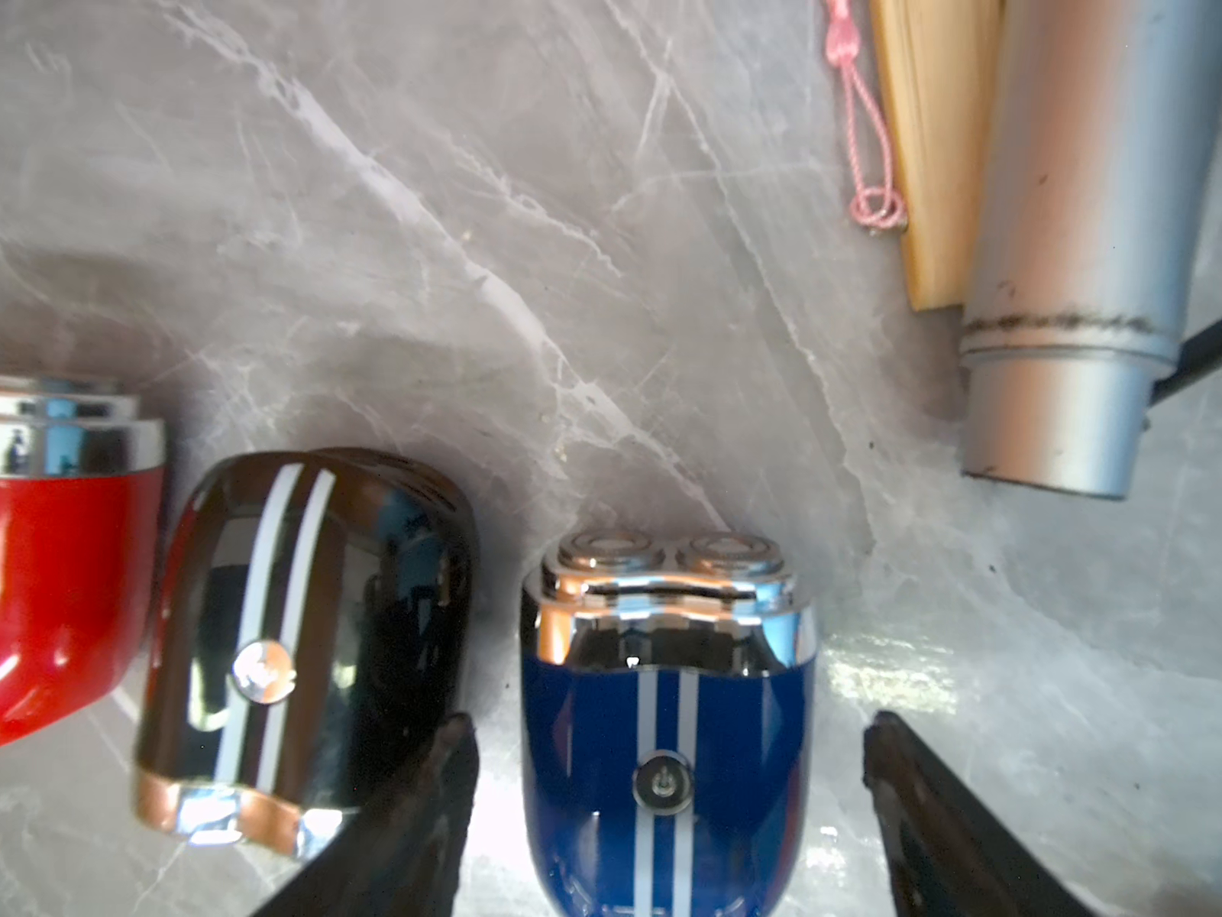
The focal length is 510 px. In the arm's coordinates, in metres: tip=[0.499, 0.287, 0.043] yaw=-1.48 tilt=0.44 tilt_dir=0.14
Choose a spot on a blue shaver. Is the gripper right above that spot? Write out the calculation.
Blue shaver: at (666, 632)
Where the gripper would land: (675, 741)
Gap right in the picture ≈ -0.002 m
Gap up in the picture ≈ 0.022 m
Picture right, in the arm's axes = (cos(yaw), sin(yaw)) = (cos(-1.48), sin(-1.48)) = (0.091, -0.996)
Picture up, in the arm's axes = (-sin(yaw), cos(yaw)) = (0.996, 0.091)
Move = gap right × picture right + gap up × picture up = -0.002 × (0.091, -0.996) + 0.022 × (0.996, 0.091) = (0.022, 0.004) m
New position = tip + move = (0.499, 0.287) + (0.022, 0.004) = (0.521, 0.291) m
Distance to move = √(0.022² + 0.004²) = 0.022 m
Lined up (within 0.02 m)? 0.022 ≥ 0.02, so no
